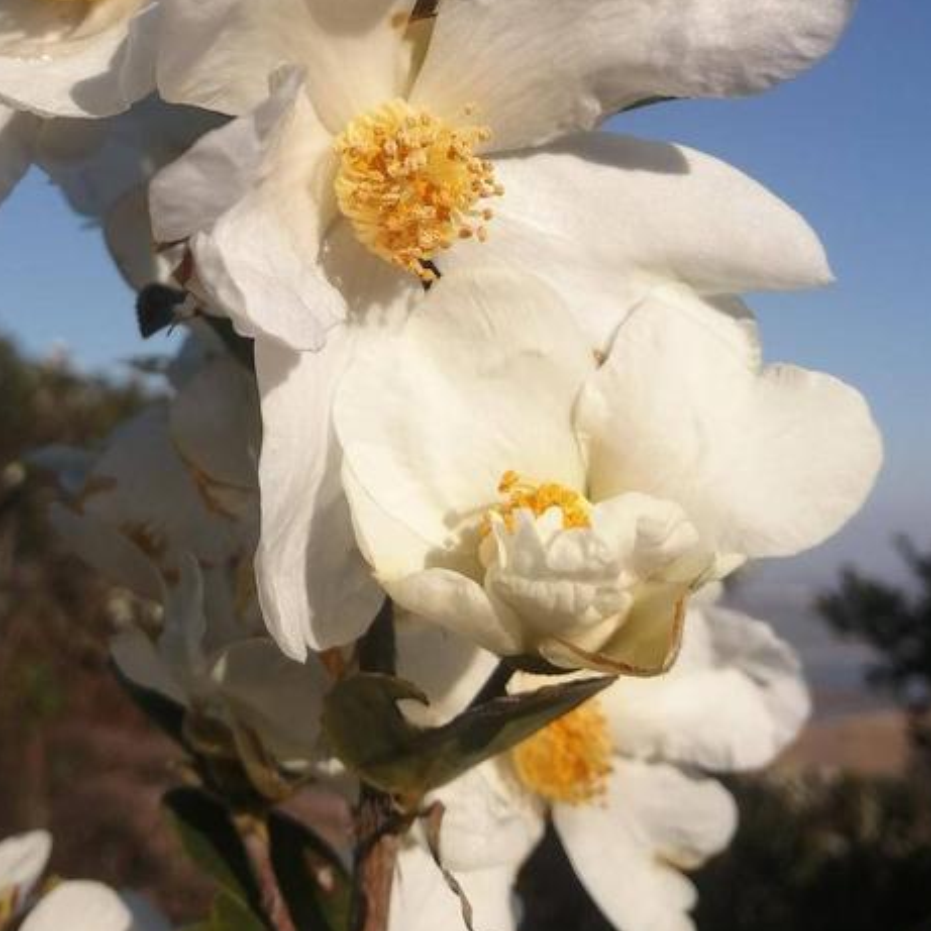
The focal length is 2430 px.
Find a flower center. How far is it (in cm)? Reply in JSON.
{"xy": [412, 184], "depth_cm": 24.4}
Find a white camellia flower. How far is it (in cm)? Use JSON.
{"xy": [467, 99], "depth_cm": 25.3}
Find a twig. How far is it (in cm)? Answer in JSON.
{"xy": [366, 925], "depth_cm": 25.4}
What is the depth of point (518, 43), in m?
0.25
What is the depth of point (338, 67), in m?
0.25
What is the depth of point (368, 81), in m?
0.25
